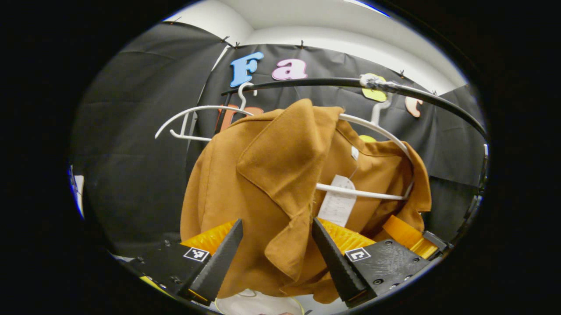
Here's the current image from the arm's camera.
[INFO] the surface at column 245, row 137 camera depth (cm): 12.9
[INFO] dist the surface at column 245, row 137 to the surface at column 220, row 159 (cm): 3.4
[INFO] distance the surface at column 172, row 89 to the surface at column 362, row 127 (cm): 118.3
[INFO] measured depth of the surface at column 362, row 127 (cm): 64.5
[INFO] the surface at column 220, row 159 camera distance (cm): 12.2
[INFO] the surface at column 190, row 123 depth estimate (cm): 77.9
